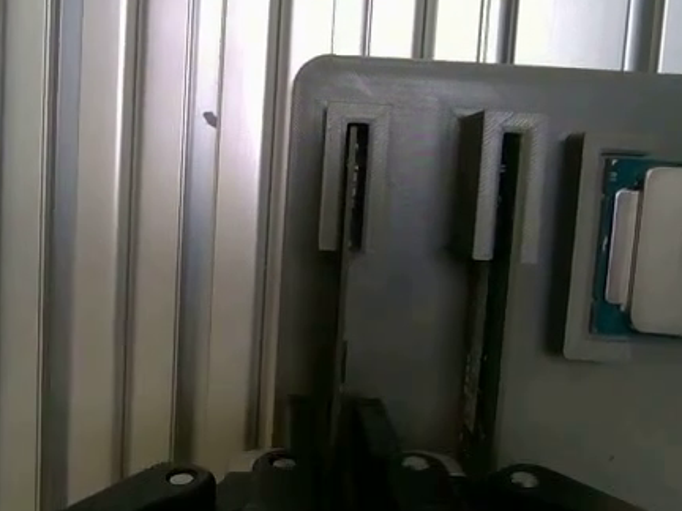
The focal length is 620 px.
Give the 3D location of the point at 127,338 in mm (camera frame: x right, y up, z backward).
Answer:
(-63, -24, -179)

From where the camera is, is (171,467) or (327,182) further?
(327,182)

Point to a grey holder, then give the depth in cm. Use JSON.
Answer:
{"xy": [412, 314], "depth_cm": 17.3}

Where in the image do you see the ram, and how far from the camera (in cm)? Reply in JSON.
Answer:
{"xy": [354, 196], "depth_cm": 14.8}

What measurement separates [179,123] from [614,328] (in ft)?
0.421

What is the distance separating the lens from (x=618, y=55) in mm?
174

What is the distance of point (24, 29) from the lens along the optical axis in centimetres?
16.6

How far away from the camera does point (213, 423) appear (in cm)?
18.2

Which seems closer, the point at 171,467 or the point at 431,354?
the point at 171,467

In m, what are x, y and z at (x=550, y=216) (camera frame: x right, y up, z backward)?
(0.055, 0.010, -0.170)

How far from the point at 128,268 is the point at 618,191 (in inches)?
5.24

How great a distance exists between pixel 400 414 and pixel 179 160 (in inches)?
3.71

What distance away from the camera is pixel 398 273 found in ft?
0.561

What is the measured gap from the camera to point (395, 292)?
0.564 feet

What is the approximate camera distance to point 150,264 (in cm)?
17.6

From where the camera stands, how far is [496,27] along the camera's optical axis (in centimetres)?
17.3

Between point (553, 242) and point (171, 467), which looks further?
point (553, 242)

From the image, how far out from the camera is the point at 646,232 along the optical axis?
6.28 inches

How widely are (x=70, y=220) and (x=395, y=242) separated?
93 mm
